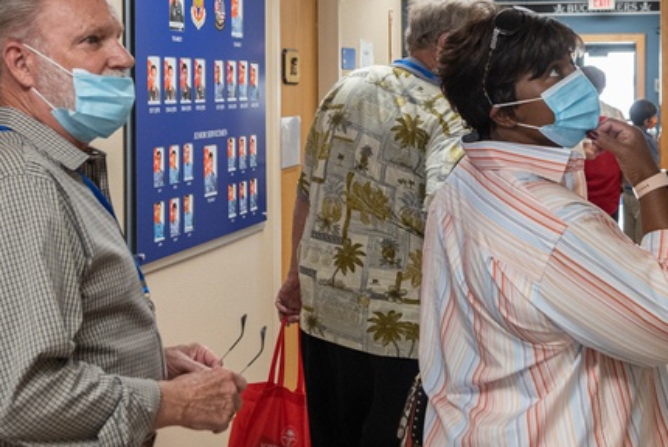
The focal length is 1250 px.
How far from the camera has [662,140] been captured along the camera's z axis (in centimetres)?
896

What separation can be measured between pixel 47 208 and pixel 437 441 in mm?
748

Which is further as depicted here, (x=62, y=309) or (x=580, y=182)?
(x=580, y=182)

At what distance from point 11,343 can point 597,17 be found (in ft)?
51.6

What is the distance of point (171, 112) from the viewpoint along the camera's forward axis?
12.6ft

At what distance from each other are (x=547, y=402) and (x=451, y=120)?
3.77ft

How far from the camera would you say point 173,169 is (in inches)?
152

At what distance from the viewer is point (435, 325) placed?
6.81ft

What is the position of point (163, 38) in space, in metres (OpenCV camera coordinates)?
(-0.51, -0.56, 3.77)

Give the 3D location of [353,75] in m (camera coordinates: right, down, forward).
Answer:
(0.05, -0.37, 3.13)

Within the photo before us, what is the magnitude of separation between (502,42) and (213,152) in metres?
2.31

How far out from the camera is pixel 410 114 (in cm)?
295

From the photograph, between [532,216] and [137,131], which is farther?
[137,131]

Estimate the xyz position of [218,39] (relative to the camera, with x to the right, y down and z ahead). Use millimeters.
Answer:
(-392, -624, 4235)

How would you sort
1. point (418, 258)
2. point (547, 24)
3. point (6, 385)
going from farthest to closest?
point (418, 258)
point (547, 24)
point (6, 385)

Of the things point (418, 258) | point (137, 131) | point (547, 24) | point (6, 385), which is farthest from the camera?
point (137, 131)

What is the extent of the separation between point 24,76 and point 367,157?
1.19 m

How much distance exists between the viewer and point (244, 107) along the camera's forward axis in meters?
4.55

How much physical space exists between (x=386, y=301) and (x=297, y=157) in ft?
8.38

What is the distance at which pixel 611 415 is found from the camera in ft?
6.26

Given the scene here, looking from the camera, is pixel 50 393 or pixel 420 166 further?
pixel 420 166

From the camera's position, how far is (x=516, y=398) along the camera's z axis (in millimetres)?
1906

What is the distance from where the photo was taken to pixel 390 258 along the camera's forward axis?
2.98m
